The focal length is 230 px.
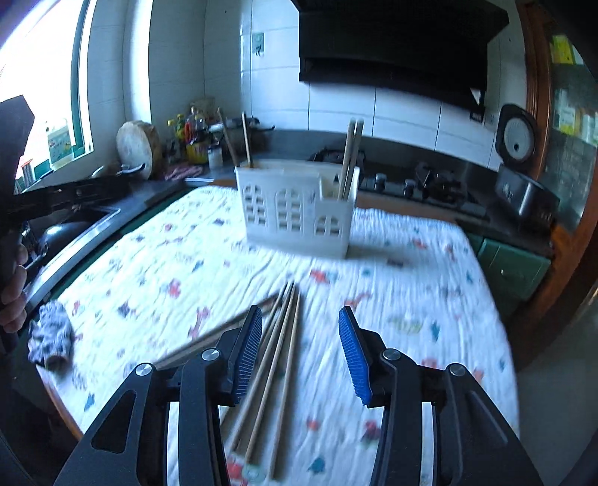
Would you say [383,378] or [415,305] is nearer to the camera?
[383,378]

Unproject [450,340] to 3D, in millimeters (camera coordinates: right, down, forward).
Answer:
(205, 115, 243)

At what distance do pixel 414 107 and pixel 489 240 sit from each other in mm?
714

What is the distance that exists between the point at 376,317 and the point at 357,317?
25 mm

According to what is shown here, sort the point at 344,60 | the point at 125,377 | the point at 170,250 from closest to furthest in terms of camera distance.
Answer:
1. the point at 125,377
2. the point at 170,250
3. the point at 344,60

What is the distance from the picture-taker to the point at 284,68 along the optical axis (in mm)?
896

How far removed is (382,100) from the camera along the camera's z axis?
2.845ft

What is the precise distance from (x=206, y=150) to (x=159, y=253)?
28.09 inches

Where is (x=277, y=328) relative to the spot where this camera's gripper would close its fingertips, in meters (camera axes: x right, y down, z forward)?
(-0.026, 0.053, 0.138)

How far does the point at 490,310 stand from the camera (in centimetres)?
27.8

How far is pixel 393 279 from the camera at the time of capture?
348 mm

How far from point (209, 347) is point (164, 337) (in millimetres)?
69

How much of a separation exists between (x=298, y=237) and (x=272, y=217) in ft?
0.18

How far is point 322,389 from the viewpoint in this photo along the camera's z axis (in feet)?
0.69

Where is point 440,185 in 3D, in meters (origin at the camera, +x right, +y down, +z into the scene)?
(0.553, -0.267, 0.746)

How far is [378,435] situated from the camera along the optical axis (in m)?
0.16

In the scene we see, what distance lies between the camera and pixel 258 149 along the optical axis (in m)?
1.18

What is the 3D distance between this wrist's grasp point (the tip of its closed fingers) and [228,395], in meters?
0.07

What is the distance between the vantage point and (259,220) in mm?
386

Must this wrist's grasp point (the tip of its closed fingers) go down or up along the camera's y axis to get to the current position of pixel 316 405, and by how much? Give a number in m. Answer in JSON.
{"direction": "down", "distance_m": 0.115}

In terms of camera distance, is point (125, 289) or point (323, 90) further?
point (323, 90)

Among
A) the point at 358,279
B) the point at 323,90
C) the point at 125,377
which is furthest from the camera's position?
the point at 323,90

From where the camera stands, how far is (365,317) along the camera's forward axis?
0.936ft

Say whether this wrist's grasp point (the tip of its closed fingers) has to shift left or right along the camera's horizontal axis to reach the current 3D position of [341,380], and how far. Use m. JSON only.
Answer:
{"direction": "right", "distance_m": 0.046}

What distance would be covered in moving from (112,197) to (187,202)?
0.50 metres

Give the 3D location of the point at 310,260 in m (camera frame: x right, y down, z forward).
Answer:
(0.021, 0.010, 0.387)

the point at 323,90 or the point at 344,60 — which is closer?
the point at 344,60
